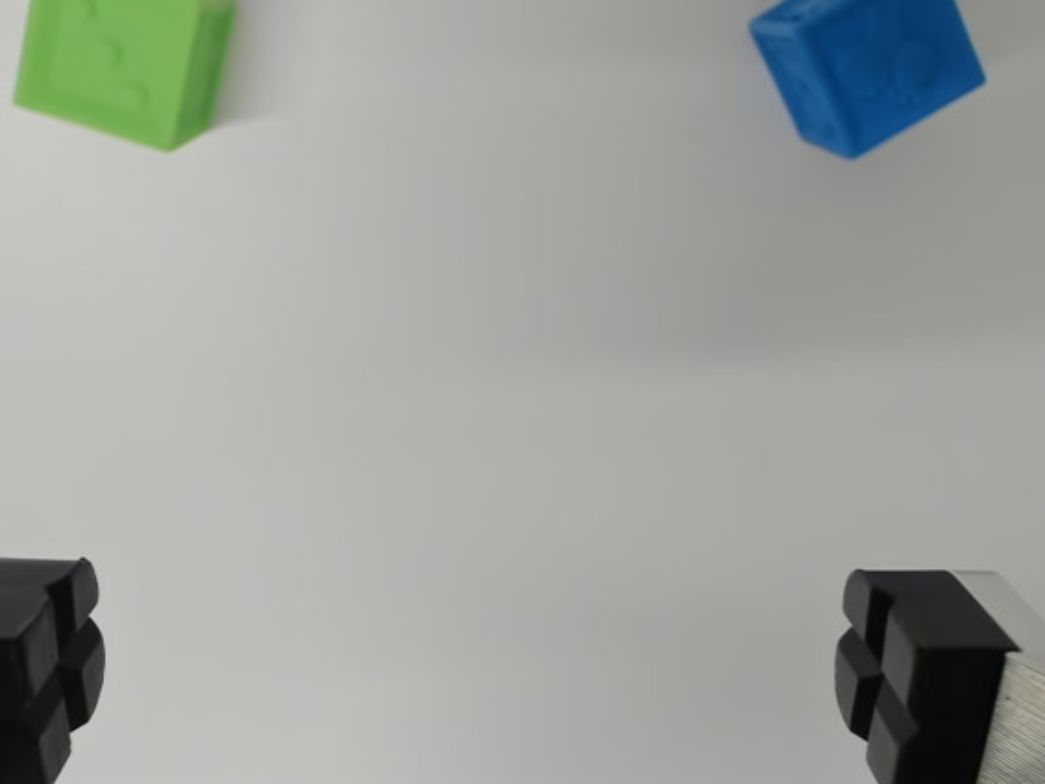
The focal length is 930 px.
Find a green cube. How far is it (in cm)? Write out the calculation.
Position in the image: (124, 45)
Opposite edges: (26, 20), (219, 80)
Apparent size = sqrt((219 - 26)**2 + (80 - 20)**2) = 202 px
Real size ~ 7.0 cm
Distance from the camera = focal length * real size / apparent size = 930 * 7.0 / 202 = 32.2 cm
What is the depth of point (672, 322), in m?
0.417
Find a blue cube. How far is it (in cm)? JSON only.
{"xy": [868, 49], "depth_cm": 33.5}
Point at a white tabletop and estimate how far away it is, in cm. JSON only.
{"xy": [476, 359], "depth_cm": 41.9}
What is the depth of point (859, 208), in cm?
40.4
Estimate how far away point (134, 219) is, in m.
0.392
